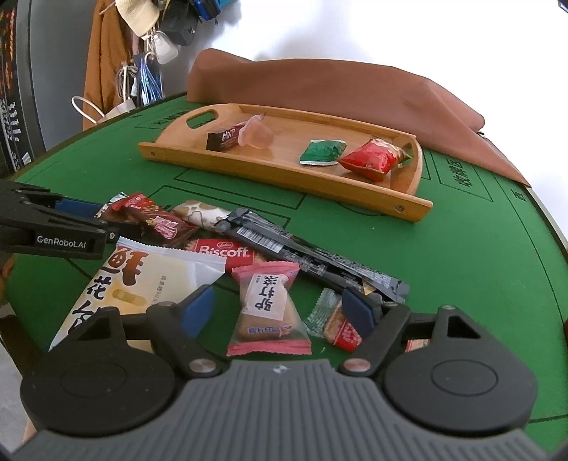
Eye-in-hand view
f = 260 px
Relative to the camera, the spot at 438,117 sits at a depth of 43.9 centimetres.
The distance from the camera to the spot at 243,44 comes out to 92.5 centimetres.
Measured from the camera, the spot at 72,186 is 28.9 centimetres away.
